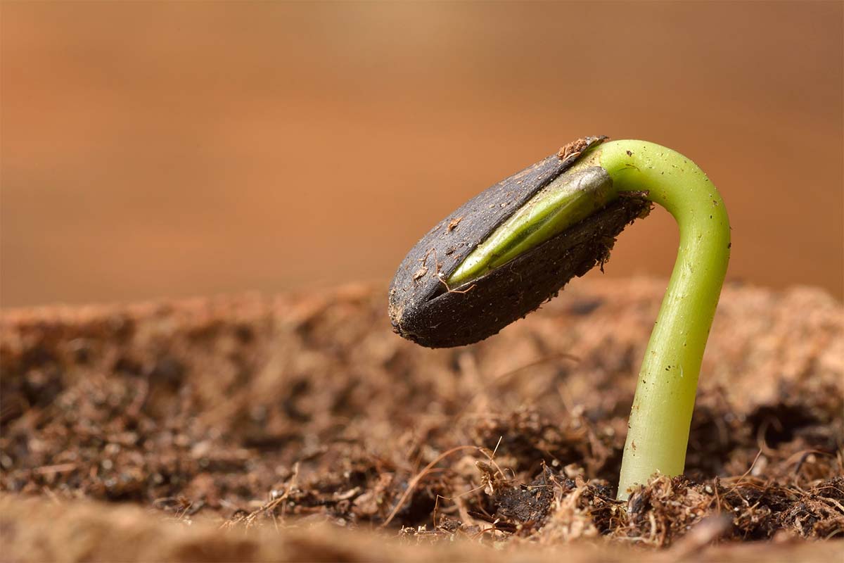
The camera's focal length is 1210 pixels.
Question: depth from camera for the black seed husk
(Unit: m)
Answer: 0.052 m

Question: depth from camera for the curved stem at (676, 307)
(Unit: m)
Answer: 0.053 m

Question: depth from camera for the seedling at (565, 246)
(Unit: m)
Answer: 0.052 m

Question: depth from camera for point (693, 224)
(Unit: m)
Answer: 0.052 m

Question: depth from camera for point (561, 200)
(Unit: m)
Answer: 0.051 m

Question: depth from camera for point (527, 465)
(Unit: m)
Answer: 0.062 m

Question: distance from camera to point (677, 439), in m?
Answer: 0.053 m

